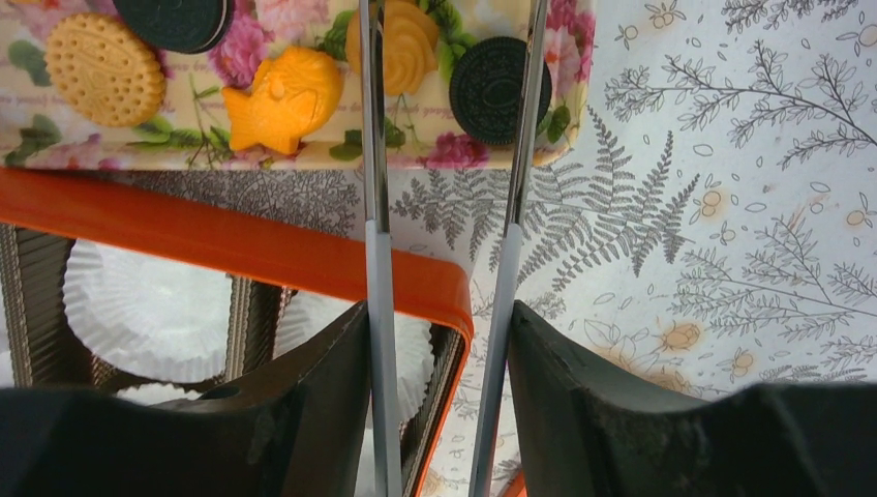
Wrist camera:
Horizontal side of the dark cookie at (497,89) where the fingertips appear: left
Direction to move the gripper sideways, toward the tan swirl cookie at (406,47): left.
